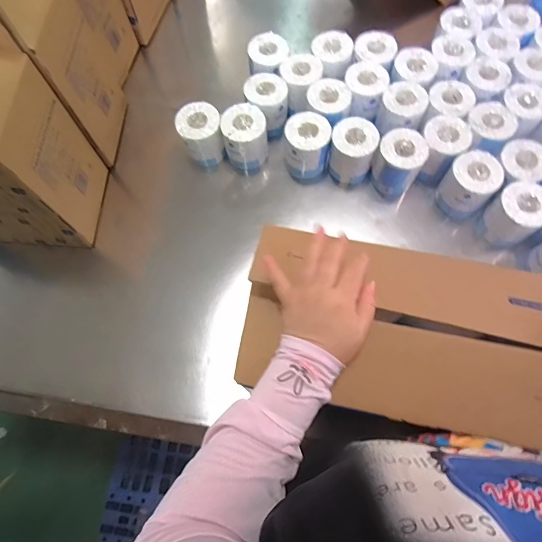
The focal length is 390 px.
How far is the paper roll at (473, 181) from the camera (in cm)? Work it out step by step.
Endpoints: (440, 210), (494, 157)
Physical span: about 16.4 cm
Span in the image = sqrt((494 - 440)^2 + (210 - 157)^2) = 76 px
Distance from the camera = focal length * physical span / span in the image = 390 * 16.4 / 76 = 84.2 cm
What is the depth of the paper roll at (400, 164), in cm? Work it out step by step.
Endpoints: (418, 132), (379, 195)
Physical span: about 16.4 cm
Span in the image = sqrt((418 - 379)^2 + (195 - 132)^2) = 74 px
Distance from the camera = focal length * physical span / span in the image = 390 * 16.4 / 74 = 86.4 cm
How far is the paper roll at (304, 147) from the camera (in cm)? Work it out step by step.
Endpoints: (311, 111), (300, 183)
Physical span: about 16.6 cm
Span in the image = sqrt((311 - 300)^2 + (183 - 111)^2) = 73 px
Distance from the camera = focal length * physical span / span in the image = 390 * 16.6 / 73 = 88.7 cm
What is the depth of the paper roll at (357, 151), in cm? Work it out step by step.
Endpoints: (354, 116), (354, 187)
Physical span: about 16.0 cm
Span in the image = 187 - 116 = 71 px
Distance from the camera = focal length * physical span / span in the image = 390 * 16.0 / 71 = 87.9 cm
